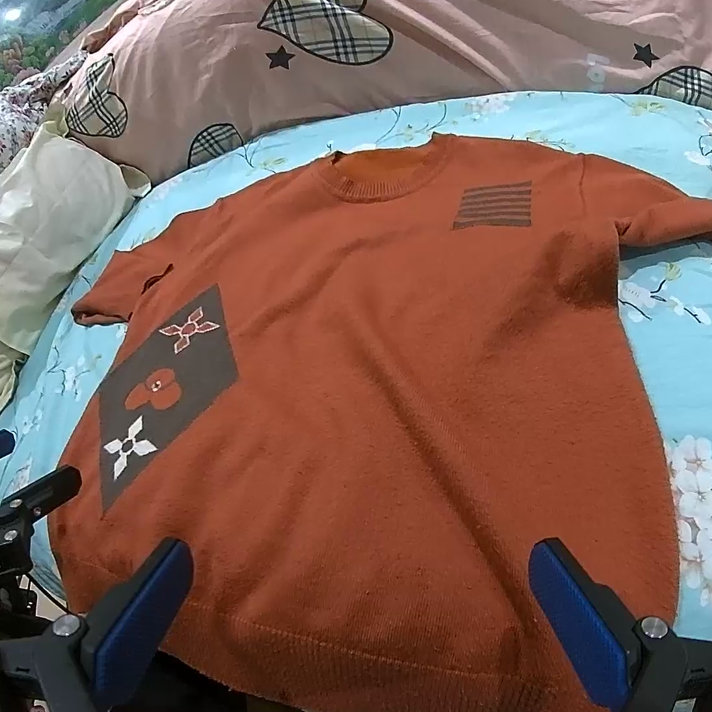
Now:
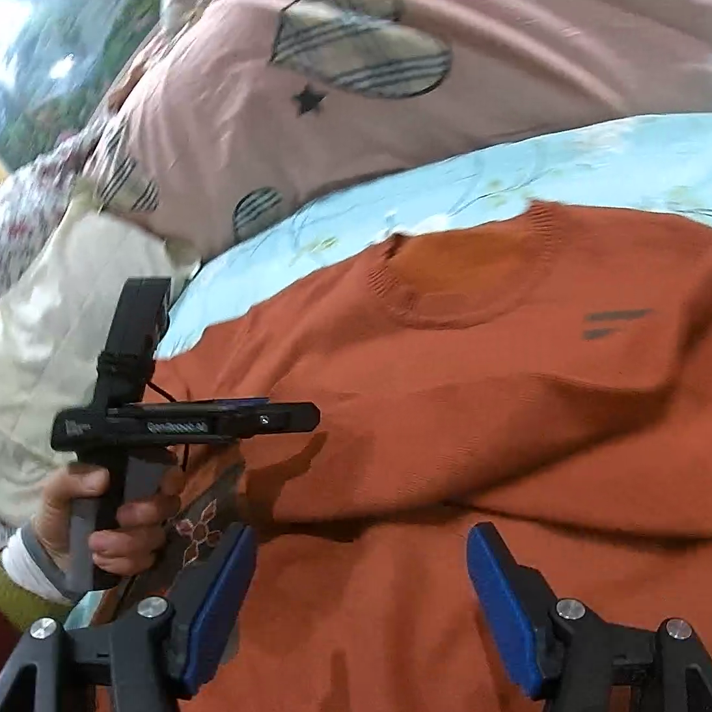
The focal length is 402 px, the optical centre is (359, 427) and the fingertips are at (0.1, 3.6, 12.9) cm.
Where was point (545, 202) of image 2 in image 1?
[443, 134]
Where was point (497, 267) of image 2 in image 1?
[408, 169]
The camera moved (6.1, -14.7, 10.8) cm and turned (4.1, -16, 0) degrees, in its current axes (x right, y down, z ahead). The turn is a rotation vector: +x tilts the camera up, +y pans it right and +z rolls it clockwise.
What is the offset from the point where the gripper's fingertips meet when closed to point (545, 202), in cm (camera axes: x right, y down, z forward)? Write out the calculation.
In image 1: (443, 134)
Lens distortion: too large to triangulate
Depth ≈ 24.0 cm
Right of the camera ≈ 13.8 cm
Down from the camera ≈ -16.7 cm
Offset = (right, down, depth) − fingertips = (13.8, -16.7, 24.0) − (0.1, 3.6, 12.9) = (13.7, -20.3, 11.1) cm
Is that point where the fingertips would close? no
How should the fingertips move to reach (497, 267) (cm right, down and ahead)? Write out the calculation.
In image 1: (408, 169)
Lens distortion: too large to triangulate
Depth ≈ 26.7 cm
Right of the camera ≈ 10.2 cm
Down from the camera ≈ -11.7 cm
Offset = (right, down, depth) − fingertips = (10.2, -11.7, 26.7) − (0.1, 3.6, 12.9) = (10.1, -15.3, 13.8) cm
Is that point where the fingertips would close? no
